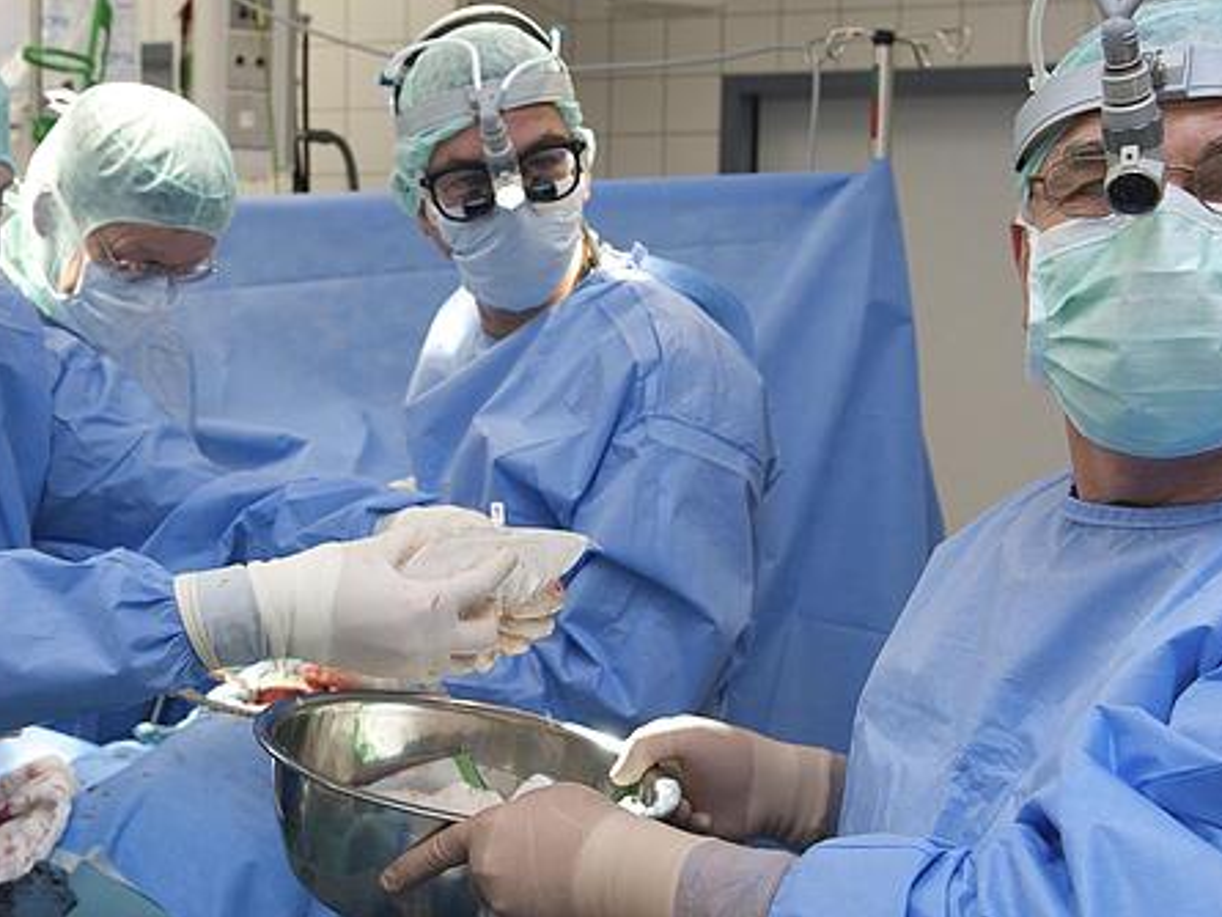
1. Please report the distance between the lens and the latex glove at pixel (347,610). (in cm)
165 centimetres.
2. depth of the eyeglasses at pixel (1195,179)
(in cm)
136 centimetres.
